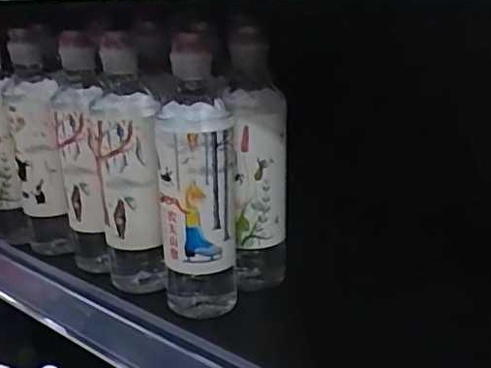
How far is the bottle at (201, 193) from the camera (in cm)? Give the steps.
Endpoints: (188, 32), (202, 320)
Physical size ≈ 24.4 cm
Size in the image = sqrt((202 - 188)^2 + (320 - 32)^2) = 288 px
Focal length ≈ 590 px
Depth = focal length * physical size / size in the image = 590 * 24.4 / 288 = 50.0 cm
